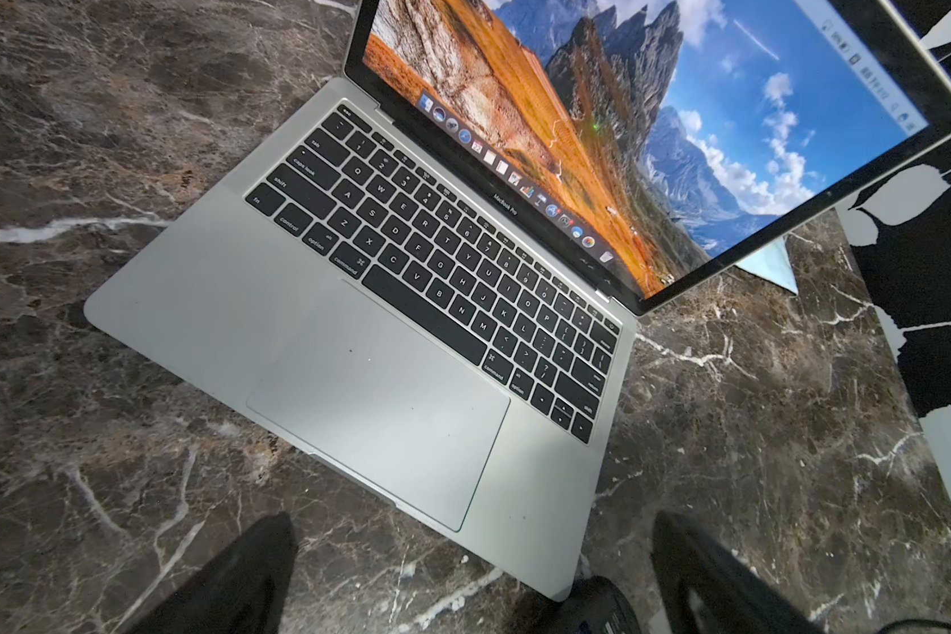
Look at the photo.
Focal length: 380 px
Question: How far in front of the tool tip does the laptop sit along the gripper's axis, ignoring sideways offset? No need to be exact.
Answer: 222 mm

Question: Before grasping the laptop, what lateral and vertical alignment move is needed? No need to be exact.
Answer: 55 mm to the right; 65 mm up

